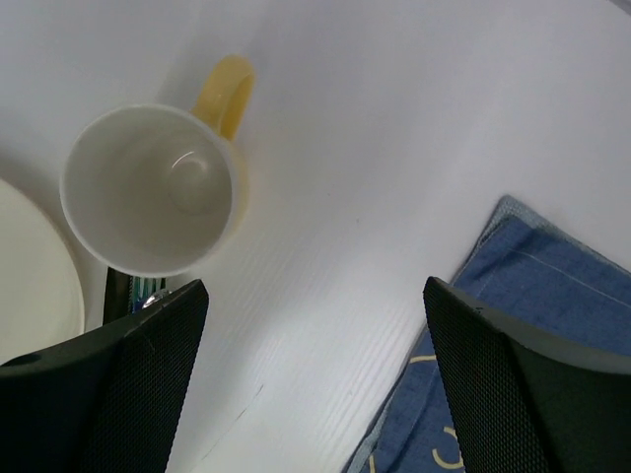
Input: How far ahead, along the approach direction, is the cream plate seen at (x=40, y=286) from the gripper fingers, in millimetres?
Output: 67 mm.
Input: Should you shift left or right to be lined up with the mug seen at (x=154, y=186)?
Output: Left.
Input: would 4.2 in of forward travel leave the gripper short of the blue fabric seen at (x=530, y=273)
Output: No.
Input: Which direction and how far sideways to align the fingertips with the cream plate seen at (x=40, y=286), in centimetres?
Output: Left by 19.7 cm.
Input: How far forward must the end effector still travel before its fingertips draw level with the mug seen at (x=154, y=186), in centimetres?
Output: 10.6 cm.
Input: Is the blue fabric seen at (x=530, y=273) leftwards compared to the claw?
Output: No.
